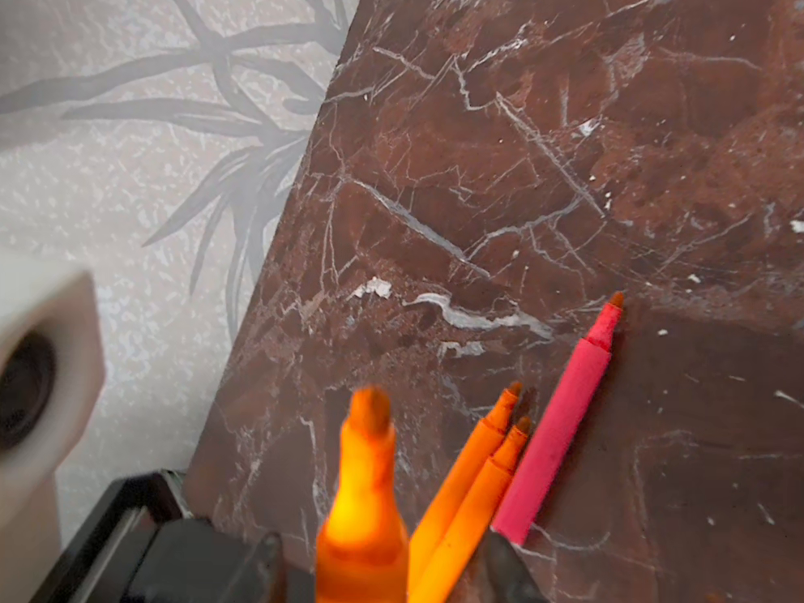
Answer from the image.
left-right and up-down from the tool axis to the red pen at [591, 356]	10.2cm to the right, then 6.8cm down.
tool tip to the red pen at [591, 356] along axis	14.0cm.
